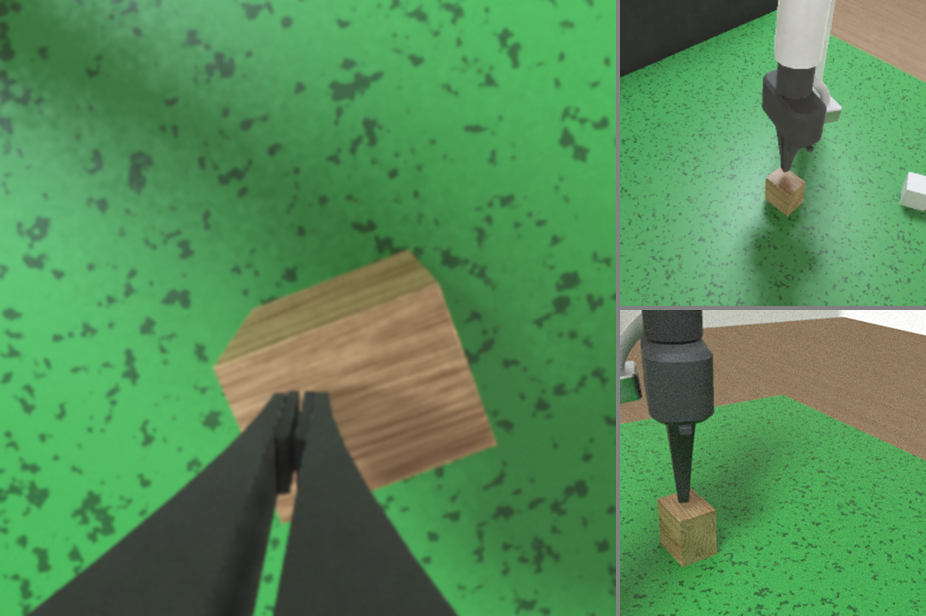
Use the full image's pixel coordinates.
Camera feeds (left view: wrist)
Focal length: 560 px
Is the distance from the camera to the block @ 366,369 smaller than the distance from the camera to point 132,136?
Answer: yes
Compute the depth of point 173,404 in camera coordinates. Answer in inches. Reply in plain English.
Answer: Point 173,404 lies at roughly 7.4 in from the camera.
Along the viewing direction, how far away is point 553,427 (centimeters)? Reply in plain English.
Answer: The estimated depth of point 553,427 from the camera is 18.2 cm.
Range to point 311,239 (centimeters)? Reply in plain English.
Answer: Relative to the camera, point 311,239 sits at a depth of 17.3 cm.
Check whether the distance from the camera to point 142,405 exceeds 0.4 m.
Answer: no
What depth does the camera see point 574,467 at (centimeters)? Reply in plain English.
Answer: The estimated depth of point 574,467 from the camera is 18.5 cm.
